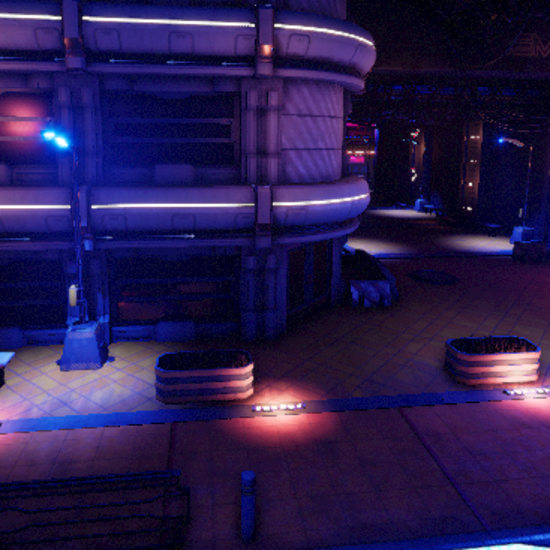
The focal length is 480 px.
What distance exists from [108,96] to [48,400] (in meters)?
7.94

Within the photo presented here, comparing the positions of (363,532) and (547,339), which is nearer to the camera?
(363,532)

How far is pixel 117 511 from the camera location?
8.31 m

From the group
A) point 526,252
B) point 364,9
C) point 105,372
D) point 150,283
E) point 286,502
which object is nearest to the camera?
point 286,502

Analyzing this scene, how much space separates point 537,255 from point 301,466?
20.3 metres

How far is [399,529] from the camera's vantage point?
8125 mm

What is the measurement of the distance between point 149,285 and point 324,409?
6.41m

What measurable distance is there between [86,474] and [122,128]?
871 centimetres

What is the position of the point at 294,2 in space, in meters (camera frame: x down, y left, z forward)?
(-7.72, -0.55, 12.62)

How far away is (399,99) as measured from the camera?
83.9 feet

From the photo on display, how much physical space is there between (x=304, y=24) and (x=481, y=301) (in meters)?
12.2

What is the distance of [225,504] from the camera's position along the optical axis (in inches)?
336

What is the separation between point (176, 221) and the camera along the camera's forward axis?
12.8 m

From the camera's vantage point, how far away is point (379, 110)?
2598 centimetres

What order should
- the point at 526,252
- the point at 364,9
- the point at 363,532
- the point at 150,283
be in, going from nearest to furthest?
the point at 363,532 < the point at 150,283 < the point at 364,9 < the point at 526,252

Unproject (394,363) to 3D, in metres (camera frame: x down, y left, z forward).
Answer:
(2.29, -3.23, 13.56)

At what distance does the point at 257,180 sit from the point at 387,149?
40.6 metres

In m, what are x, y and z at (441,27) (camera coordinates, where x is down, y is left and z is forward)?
(-11.42, -7.64, 20.89)

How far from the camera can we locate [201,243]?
13358 mm

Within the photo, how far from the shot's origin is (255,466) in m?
9.43

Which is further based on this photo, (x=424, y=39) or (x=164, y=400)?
(x=424, y=39)

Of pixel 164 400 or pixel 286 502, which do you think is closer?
pixel 286 502

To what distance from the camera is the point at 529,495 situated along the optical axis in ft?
29.3
